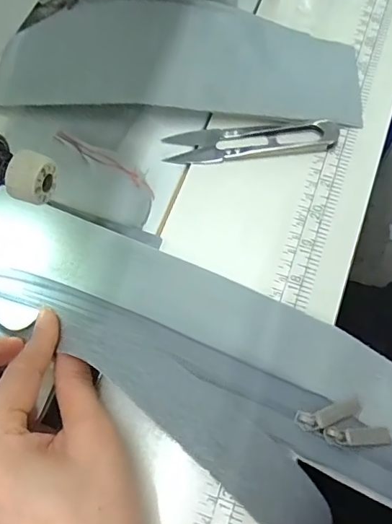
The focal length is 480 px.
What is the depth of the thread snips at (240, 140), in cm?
33.1
